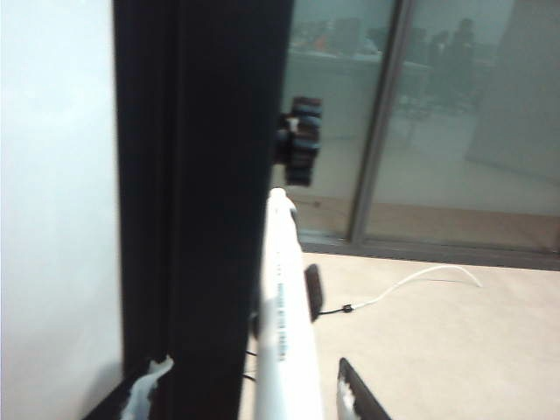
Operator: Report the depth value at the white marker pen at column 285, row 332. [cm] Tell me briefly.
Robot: 9.8 cm or so.
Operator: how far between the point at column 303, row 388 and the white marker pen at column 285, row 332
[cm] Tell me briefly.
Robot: 1.6 cm or so.
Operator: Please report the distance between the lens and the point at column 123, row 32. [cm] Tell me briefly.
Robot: About 7.9 cm from the camera.
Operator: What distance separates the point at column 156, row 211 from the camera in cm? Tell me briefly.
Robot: Around 9.1 cm.
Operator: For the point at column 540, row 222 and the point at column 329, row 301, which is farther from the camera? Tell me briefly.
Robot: The point at column 540, row 222, by depth.
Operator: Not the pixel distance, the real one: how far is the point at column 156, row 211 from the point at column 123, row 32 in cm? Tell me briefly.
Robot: Around 3.7 cm, point to point.
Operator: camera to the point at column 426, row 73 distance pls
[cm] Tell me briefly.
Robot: About 147.8 cm from the camera.
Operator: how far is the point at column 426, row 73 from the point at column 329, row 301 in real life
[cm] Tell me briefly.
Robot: Around 92.7 cm, point to point.
